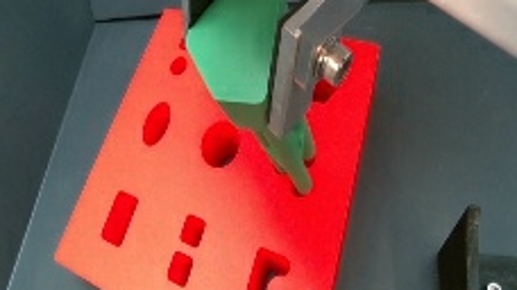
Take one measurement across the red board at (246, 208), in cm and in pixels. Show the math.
Real size ≈ 22.8 cm
Opposite edges: (90, 178), (344, 228)
Size in pixels = √((344 - 90)² + (228 - 178)²) = 259 px
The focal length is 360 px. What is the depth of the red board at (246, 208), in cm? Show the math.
Distance from the camera = focal length · real size / size in pixels = 360 · 22.8 / 259 = 31.7 cm
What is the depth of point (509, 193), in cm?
28.4
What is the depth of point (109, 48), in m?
0.477
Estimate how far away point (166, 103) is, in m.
0.350
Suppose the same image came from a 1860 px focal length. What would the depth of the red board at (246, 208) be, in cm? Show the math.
Distance from the camera = focal length · real size / size in pixels = 1860 · 22.8 / 259 = 163.7 cm
